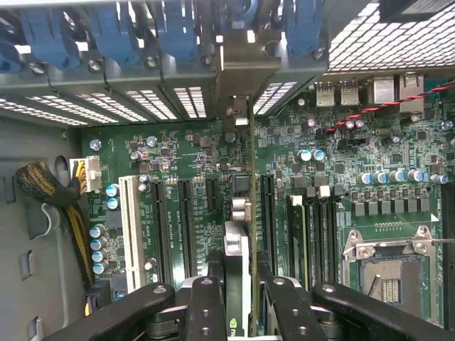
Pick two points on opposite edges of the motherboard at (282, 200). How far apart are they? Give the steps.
Actual size ≈ 26.5 cm
Edge pixels: (103, 190), (441, 209)
Apparent size = √((441 − 103)² + (209 − 190)²) = 339 px
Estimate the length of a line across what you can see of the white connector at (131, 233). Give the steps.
Actual size ≈ 1.4 cm
Edge pixels: (123, 234), (141, 233)
Apparent size = √((141 − 123)² + (234 − 233)²) = 18 px
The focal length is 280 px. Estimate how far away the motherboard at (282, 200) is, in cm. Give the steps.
Distance = focal length × actual size ÷ apparent size = 280 × 26.5 ÷ 339 = 21.9 cm
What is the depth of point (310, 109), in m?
0.211
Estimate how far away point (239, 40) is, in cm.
9.9
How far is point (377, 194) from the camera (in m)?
0.218
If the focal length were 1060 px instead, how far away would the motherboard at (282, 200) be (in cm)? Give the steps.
Distance = focal length × actual size ÷ apparent size = 1060 × 26.5 ÷ 339 = 82.9 cm
